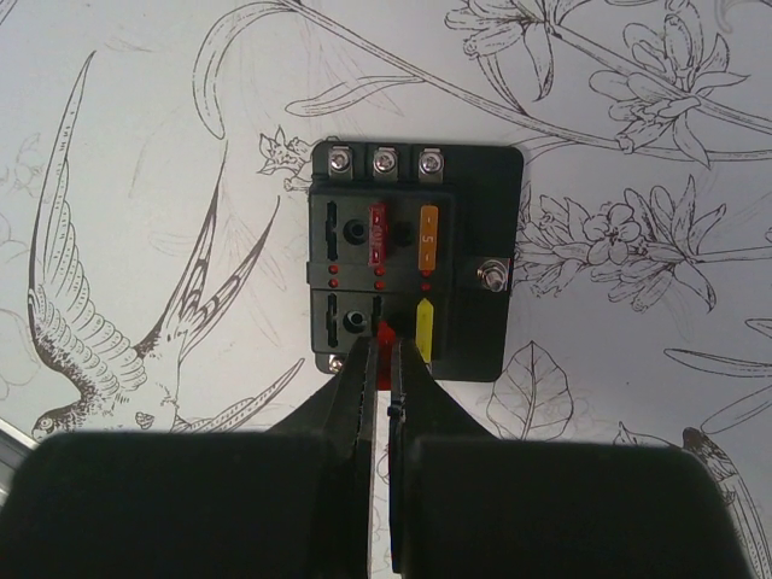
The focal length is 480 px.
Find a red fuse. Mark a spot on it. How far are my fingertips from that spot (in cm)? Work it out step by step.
Where the fingertips would meet: pixel (371, 349), depth ≈ 14.9 cm
Red fuse: pixel (379, 208), depth ≈ 14.5 cm
Ahead = object depth − fingertip depth = 14.5 − 14.9 = -0.4 cm
Right of the fingertips ≈ 0.2 cm
Down from the fingertips ≈ -4.4 cm
Straight-line distance = √(ahead² + right² + down²) = √((-0.4)² + 0.2² + (-4.4)²) = 4.4 cm
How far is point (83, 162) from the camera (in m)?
0.171
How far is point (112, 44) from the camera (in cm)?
15.9
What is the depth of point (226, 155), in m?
0.167
